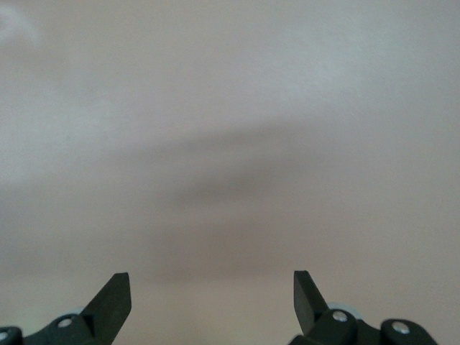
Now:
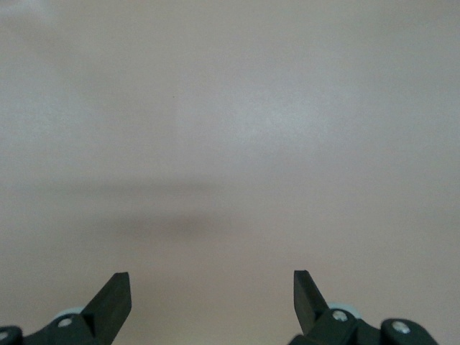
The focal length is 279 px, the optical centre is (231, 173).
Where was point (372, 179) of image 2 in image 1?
[431, 144]
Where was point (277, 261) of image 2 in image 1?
[319, 253]
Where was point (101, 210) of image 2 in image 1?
[130, 220]
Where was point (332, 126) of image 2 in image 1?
[367, 87]
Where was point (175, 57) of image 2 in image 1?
[164, 45]
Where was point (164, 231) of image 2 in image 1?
[194, 233]
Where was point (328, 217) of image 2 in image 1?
[376, 198]
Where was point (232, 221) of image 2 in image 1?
[261, 216]
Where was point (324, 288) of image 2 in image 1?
[380, 277]
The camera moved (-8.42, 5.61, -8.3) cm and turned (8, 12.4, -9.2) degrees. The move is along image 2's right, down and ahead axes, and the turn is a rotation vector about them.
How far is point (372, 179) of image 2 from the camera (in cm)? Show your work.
Match in image 1: (431, 144)
Lens distortion: small
Without the rotation = (431, 144) rotated by (-8, -12.4, 9.2) degrees = (350, 208)
Shift in y = 208 − 179 = 29 px
Pixels from centre = 208 − 173 = 35 px
Depth = (focal length × move down − pixels from centre × move ahead) / shift = (279 × 5.61 − 35 × (-8.3)) / 29 = (1565.19 − (-290.5)) / 29 = 1855.69 / 29 = 64.0 cm
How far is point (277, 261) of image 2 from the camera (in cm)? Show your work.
Match in image 1: (319, 253)
Lens distortion: small
Without the rotation = (319, 253) rotated by (-8, -12.4, 9.2) degrees = (242, 302)
Shift in y = 302 − 261 = 41 px
Pixels from centre = 302 − 173 = 129 px
Depth = (focal length × move down − pixels from centre × move ahead) / shift = (279 × 5.61 − 129 × (-8.3)) / 41 = (1565.19 − (-1070.7)) / 41 = 2635.89 / 41 = 64.3 cm
